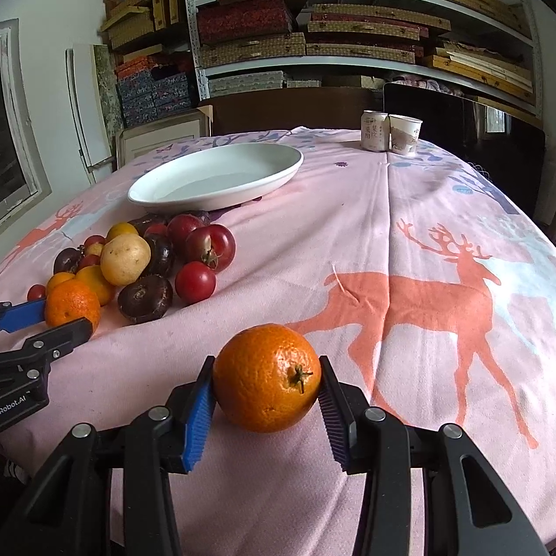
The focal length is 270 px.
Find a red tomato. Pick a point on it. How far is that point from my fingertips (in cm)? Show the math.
Where the fingertips would meet: pixel (270, 369), depth ≈ 12.9 cm
Red tomato: pixel (194, 282), depth ≈ 18.1 cm
Forward = object depth − fingertip depth = 18.1 − 12.9 = 5.2 cm
Right of the fingertips ≈ -5.2 cm
Down from the fingertips ≈ -4.5 cm
Total distance = √(forward² + right² + down²) = √(5.2² + (-5.2)² + (-4.5)²) = 8.6 cm
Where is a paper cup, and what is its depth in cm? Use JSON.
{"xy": [403, 128], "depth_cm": 42.3}
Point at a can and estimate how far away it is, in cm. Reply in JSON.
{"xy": [374, 122], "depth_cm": 44.6}
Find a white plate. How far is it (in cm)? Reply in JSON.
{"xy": [228, 175], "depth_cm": 39.9}
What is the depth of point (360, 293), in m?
0.180
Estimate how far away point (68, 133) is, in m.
0.973
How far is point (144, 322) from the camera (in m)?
0.176
